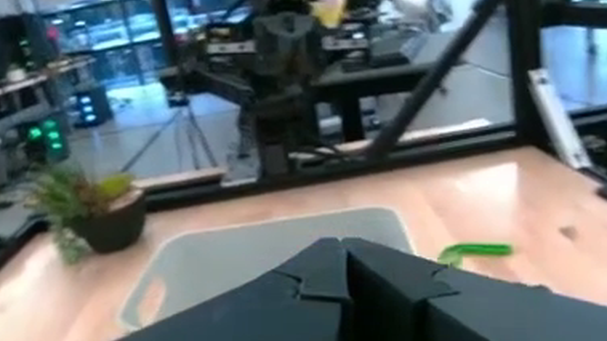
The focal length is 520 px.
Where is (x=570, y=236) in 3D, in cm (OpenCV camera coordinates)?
(24.6, 6.0, 48.4)

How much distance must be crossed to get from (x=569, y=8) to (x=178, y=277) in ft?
2.259

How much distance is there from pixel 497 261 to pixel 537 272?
0.116 feet

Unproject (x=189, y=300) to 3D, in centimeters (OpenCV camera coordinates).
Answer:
(-9.6, 10.9, 43.5)

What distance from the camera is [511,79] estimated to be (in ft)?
2.373

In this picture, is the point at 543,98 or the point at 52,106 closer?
the point at 543,98

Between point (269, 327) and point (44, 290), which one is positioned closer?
point (269, 327)

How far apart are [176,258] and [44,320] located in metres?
0.180

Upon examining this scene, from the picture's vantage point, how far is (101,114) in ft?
14.313

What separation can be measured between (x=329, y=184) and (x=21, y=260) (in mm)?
413

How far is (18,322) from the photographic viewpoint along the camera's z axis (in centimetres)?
50.0

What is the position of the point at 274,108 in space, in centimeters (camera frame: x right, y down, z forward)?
(-4.0, -8.5, 70.7)

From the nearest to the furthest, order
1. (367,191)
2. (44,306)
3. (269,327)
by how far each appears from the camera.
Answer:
(269,327) → (44,306) → (367,191)

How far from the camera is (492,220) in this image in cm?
54.1

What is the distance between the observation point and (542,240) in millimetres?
486

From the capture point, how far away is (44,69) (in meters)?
4.263

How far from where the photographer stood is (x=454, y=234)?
20.67 inches

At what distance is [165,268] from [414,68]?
2.765ft

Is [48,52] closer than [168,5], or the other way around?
[168,5]

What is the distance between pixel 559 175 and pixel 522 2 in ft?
0.766

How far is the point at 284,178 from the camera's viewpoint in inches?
28.75

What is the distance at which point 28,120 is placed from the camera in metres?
4.022

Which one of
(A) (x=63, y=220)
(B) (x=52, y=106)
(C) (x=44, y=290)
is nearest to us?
(C) (x=44, y=290)
